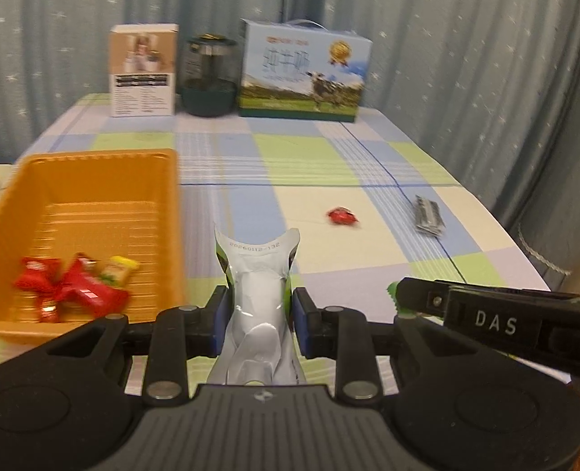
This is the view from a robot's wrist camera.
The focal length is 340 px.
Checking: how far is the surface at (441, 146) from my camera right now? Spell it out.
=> One hundred twenty centimetres
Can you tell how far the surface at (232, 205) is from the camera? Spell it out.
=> Forty-four centimetres
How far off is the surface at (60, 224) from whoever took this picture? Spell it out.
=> Thirty-five centimetres
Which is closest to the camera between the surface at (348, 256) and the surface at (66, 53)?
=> The surface at (348, 256)
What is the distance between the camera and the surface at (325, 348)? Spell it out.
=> Ten centimetres
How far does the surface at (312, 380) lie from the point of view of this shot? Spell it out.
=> Twenty-seven centimetres
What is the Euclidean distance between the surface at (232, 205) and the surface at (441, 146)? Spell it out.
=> One hundred six centimetres
